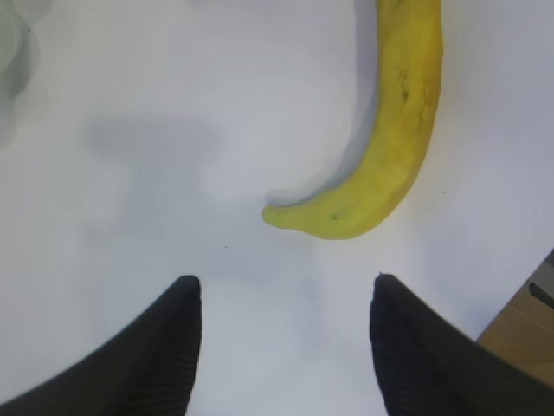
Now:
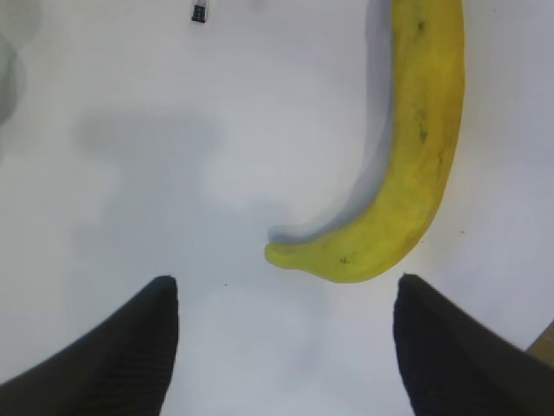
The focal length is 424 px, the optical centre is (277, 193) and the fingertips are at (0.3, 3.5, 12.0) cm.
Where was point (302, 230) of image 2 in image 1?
[297, 193]
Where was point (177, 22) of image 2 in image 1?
out of view
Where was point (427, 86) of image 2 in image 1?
[407, 47]
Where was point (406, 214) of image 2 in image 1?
[390, 171]
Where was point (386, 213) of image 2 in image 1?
[372, 171]
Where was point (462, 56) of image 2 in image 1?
[440, 19]
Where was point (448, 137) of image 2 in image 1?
[428, 96]
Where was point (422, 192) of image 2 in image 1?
[405, 150]
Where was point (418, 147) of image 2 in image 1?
[400, 106]
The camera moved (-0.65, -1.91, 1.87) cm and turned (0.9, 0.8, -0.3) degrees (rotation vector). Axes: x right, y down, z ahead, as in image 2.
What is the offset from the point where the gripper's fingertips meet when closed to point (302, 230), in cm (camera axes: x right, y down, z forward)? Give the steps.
In image 1: (297, 193)
Lens distortion: small
Corrected for the turn = (297, 193) rotated by (-0.9, -0.8, 0.3) degrees = (291, 200)
Parallax in y = 200 - 230 = -30 px
Pixels from centre = 200 - 193 = 7 px
Depth = (focal length · move down - pixels from centre · move ahead) / parallax = (424 · (-1.91) - 7 · 1.87) / (-30) = (-809.84 - 13.09) / (-30) = -822.93 / (-30) = 27.4 cm
Right of the camera = (x - centre x) · depth / focal length = (302 - 277) · 27.4 / 424 = 1.6 cm
Down from the camera = (y - centre y) · depth / focal length = (230 - 193) · 27.4 / 424 = 2.4 cm
From the fingertips = (right, down, depth) - fingertips = (1.6, 2.4, 27.4) - (0.3, 3.5, 12.0) = (1.3, -1.1, 15.4) cm
Between the fingers? no
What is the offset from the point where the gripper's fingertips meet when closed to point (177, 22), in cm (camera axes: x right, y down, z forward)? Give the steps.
In image 1: out of view, so can't triangulate
Depth ≈ 26.2 cm
Right of the camera ≈ -6.1 cm
Down from the camera ≈ -10.4 cm
From the fingertips = (right, down, depth) - fingertips = (-6.1, -10.4, 26.2) - (0.3, 3.5, 12.0) = (-6.4, -13.9, 14.2) cm
Between the fingers? no
